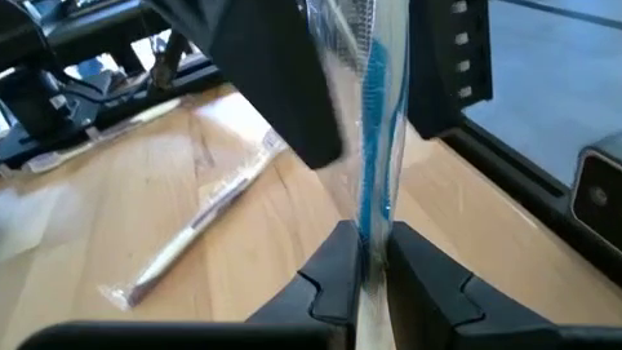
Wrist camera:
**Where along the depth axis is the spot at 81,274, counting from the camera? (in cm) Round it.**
Maybe 31 cm.

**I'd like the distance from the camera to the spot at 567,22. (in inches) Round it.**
Its depth is about 84 in.

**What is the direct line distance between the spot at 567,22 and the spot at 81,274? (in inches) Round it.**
Somewhere around 100 in.

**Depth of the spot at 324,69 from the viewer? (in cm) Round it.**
Around 8 cm.

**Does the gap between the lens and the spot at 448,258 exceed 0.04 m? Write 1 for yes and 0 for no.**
1

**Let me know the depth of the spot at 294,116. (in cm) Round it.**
Depth: 8 cm.

